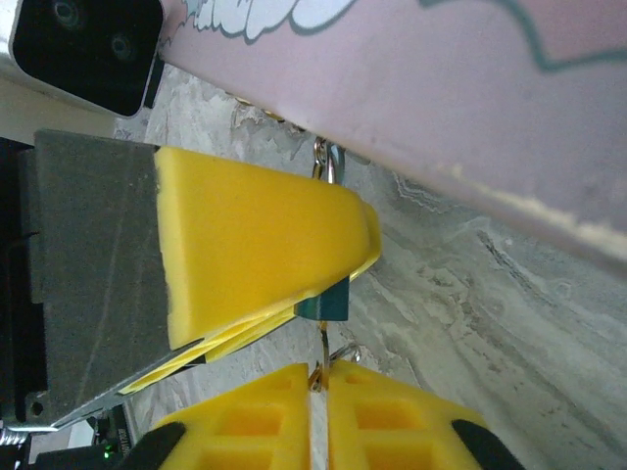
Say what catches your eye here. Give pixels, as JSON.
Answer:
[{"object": "slim key", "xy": [325, 348]}]

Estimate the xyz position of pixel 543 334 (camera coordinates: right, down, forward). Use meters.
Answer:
(0.053, 0.023, 0.088)

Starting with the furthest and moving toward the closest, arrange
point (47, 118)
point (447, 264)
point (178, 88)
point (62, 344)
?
point (178, 88), point (447, 264), point (47, 118), point (62, 344)

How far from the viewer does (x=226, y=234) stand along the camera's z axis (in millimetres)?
60

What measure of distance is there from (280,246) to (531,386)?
6.9cm

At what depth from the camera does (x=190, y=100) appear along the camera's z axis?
0.360 metres

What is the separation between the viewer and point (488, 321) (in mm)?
99

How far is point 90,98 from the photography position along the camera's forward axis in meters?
0.097

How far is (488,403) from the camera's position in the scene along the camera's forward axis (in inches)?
3.75

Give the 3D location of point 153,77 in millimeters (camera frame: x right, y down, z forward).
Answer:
(-49, -47, 114)

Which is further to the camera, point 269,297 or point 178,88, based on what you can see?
point 178,88

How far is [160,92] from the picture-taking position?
47.9 centimetres

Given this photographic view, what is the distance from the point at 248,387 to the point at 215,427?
1.4 centimetres

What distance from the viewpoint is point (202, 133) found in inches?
12.35

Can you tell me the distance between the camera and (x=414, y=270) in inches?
4.73

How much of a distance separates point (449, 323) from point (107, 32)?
0.395ft

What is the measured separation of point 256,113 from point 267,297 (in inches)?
7.73

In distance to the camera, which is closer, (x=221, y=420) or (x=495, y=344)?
(x=221, y=420)
